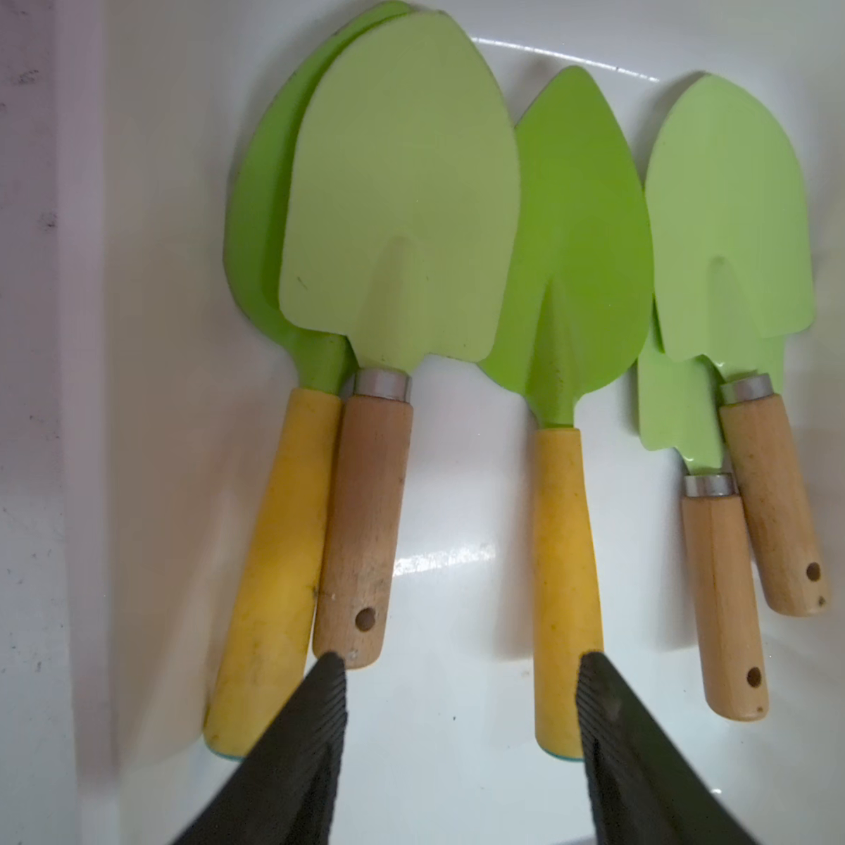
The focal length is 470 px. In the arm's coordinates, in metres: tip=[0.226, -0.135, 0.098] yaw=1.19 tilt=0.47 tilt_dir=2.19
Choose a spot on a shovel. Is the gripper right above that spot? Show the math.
Shovel: pixel (567, 557)
Spot straight below the gripper: (401, 547)
Gap right in the image ≈ 0.053 m
Gap up in the image ≈ 0.001 m
Image right, in the arm's axes = (cos(yaw), sin(yaw)) = (cos(1.19), sin(1.19)) = (0.372, 0.928)
Image up, in the arm's axes = (-sin(yaw), cos(yaw)) = (-0.928, 0.372)
Move = gap right × image right + gap up × image up = 0.053 × (0.372, 0.928) + 0.001 × (-0.928, 0.372) = (0.019, 0.050) m
Goal = tip + move = (0.226, -0.135) + (0.019, 0.050) = (0.245, -0.085) m
Distance to move = √(0.019² + 0.050²) = 0.053 m
Lined up (within 0.02 m)? 0.053 ≥ 0.02, so no
